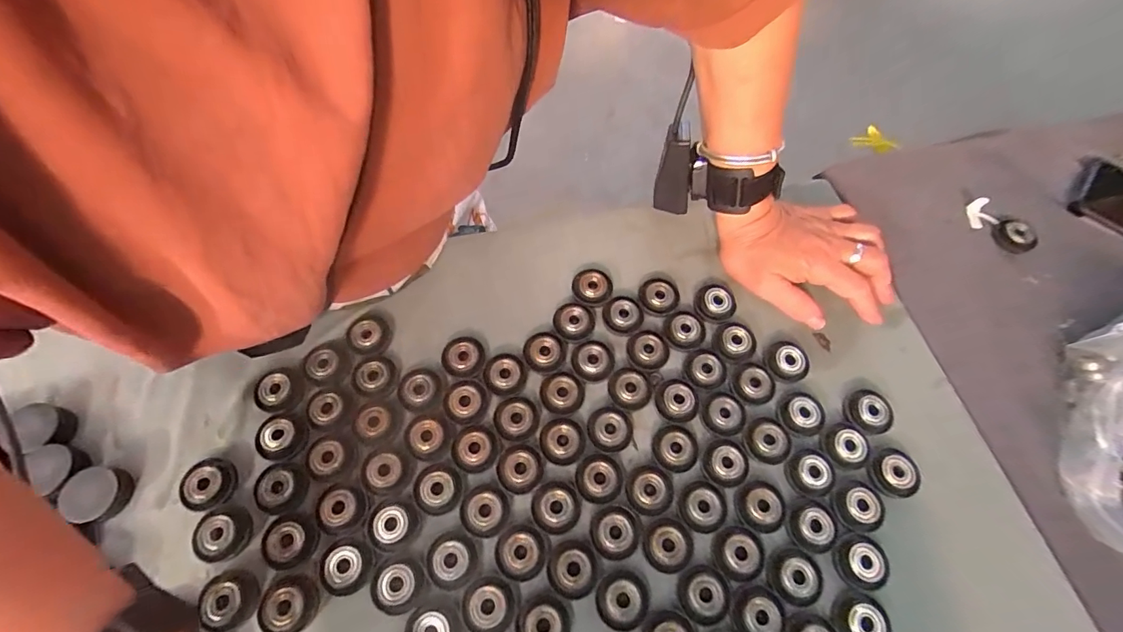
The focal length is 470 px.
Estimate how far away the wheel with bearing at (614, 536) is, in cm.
30.0
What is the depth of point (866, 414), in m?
0.34
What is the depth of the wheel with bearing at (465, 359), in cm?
34.8
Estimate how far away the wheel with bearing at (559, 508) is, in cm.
30.6
